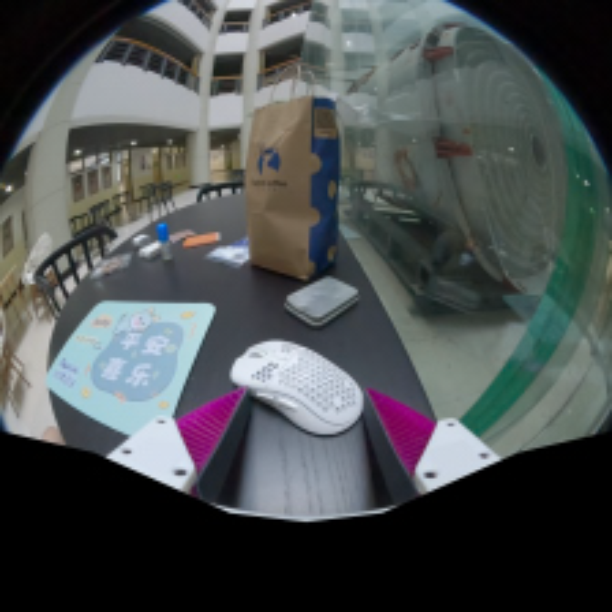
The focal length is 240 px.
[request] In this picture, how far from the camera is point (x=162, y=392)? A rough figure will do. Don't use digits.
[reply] Eight inches
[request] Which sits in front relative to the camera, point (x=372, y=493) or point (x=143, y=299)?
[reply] Point (x=372, y=493)
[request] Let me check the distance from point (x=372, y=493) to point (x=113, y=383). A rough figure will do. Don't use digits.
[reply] Eleven inches
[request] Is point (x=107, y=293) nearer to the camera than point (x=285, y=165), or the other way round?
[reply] Point (x=285, y=165)
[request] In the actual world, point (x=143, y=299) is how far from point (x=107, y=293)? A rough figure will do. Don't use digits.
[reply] Five inches
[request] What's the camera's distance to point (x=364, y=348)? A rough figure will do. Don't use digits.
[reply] Ten inches
